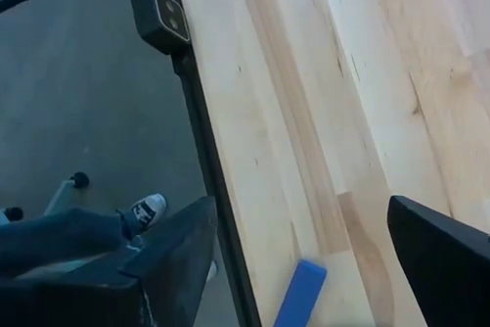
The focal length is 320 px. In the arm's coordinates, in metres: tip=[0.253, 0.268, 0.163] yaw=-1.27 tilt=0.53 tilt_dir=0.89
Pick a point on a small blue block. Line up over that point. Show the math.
Small blue block: pixel (302, 293)
Going straight down, the gripper lands at: (353, 195)
Offset right in the image ≈ -0.042 m
Offset up in the image ≈ -0.084 m
Image right, in the arm's axes = (cos(yaw), sin(yaw)) = (cos(-1.27), sin(-1.27)) = (0.296, -0.955)
Image up, in the arm's axes = (-sin(yaw), cos(yaw)) = (0.955, 0.296)
Move = offset right * image right + offset up * image up = -0.042 * (0.296, -0.955) + (-0.084) * (0.955, 0.296) = (-0.093, 0.015) m
Target = tip + move = (0.253, 0.268) + (-0.093, 0.015) = (0.160, 0.283) m
Distance to move = sqrt((-0.093)^2 + 0.015^2) = 0.094 m
Lined up before the move (within 0.02 m)? 0.094 >= 0.02, so no
